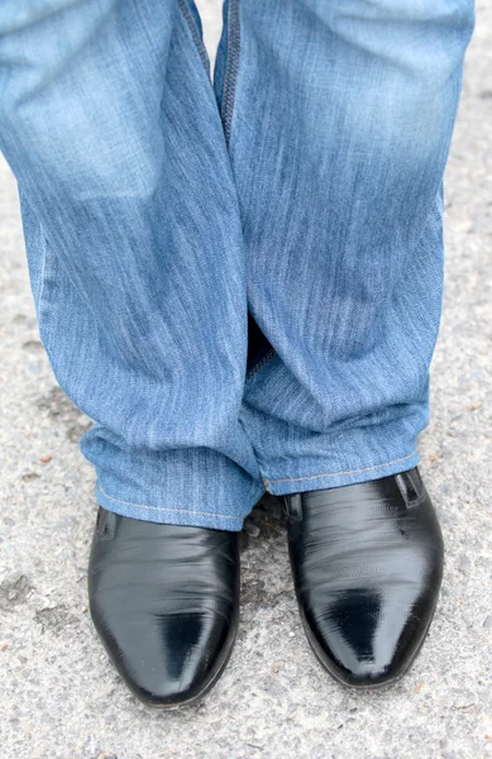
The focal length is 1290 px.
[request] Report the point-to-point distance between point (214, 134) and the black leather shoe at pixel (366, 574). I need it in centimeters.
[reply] 31.6
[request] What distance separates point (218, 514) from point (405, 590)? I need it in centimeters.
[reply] 14.3
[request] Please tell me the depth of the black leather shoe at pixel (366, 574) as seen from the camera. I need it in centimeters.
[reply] 88.5
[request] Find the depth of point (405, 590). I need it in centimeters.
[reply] 87.9
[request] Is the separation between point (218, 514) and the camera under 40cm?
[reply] No.
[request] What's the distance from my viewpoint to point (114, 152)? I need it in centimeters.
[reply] 78.8
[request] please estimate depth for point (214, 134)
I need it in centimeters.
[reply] 85.7
